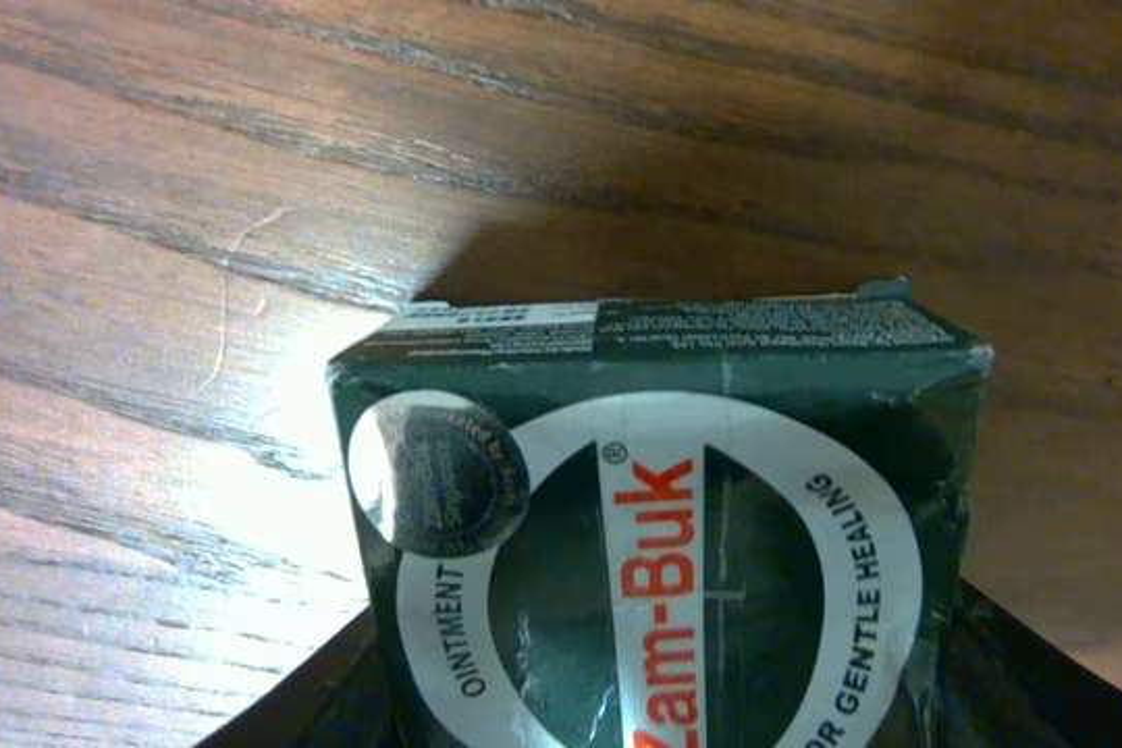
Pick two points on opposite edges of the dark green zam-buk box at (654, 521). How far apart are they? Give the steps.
Actual size ~ 5.9 cm
Edges: (358, 530), (969, 512)
Size in the image = sqrt((969 - 358)**2 + (530 - 512)**2) = 611 px
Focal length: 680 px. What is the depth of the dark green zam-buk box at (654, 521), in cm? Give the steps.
Depth = focal length * actual size / size in the image = 680 * 5.9 / 611 = 6.6 cm
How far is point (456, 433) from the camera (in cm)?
6.2
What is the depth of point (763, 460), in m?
0.063
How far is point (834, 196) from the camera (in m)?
0.080
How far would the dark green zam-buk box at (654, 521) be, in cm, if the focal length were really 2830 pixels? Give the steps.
Depth = focal length * actual size / size in the image = 2830 * 5.9 / 611 = 27.3 cm
